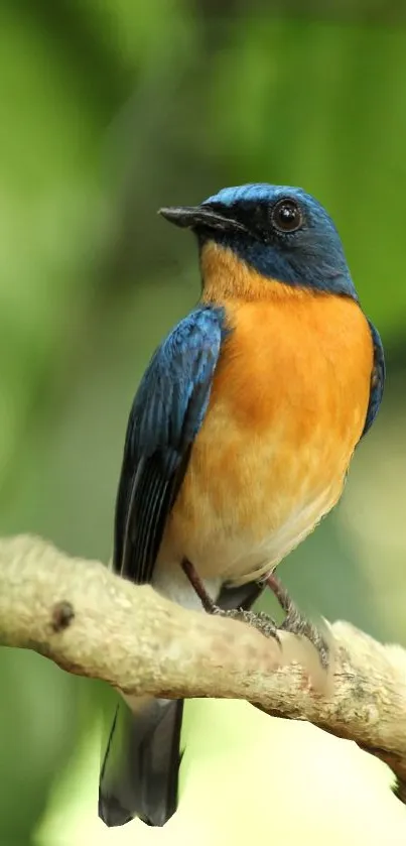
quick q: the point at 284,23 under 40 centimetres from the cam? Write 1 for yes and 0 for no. 1
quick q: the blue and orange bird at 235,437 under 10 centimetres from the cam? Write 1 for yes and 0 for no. 0
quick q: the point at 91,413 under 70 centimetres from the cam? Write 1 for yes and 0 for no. 1
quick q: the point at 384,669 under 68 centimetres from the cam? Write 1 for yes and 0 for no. 1
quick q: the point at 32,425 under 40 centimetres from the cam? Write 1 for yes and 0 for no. 1
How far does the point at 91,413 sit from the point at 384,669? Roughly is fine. roughly 7 centimetres
